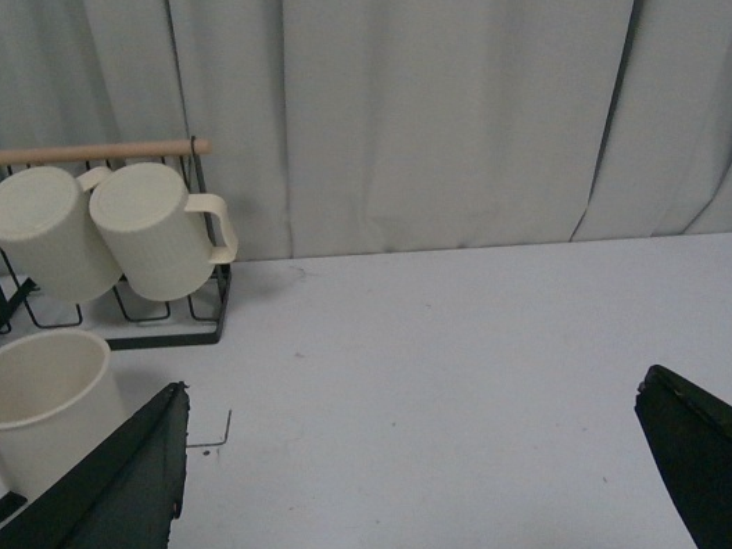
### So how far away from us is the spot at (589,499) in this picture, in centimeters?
38.2 centimeters

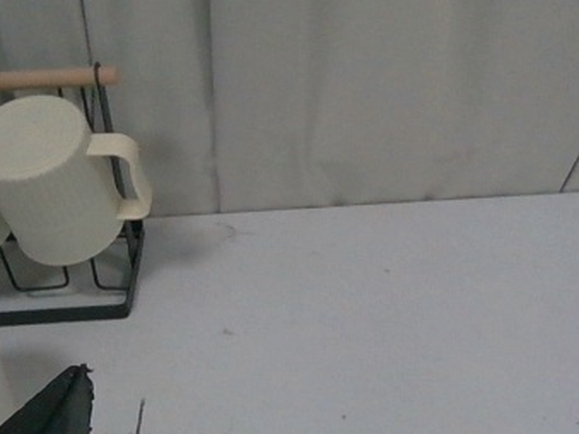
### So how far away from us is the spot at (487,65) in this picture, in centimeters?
58.1 centimeters

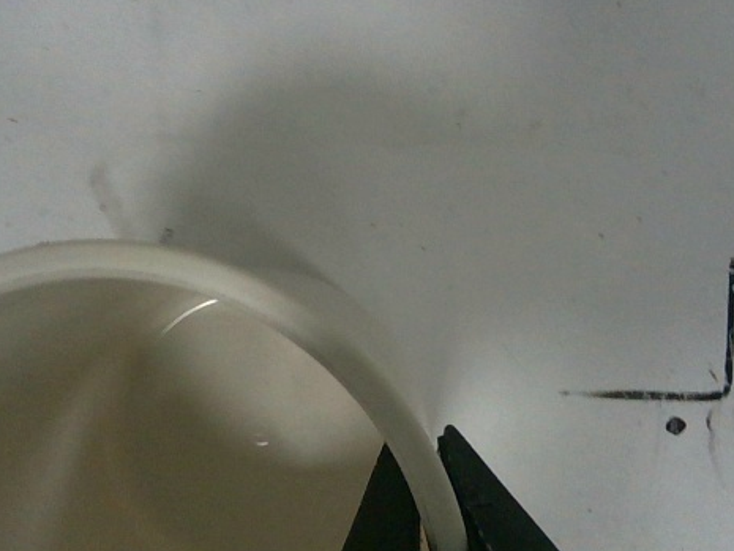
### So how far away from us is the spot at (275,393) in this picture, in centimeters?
15.7 centimeters

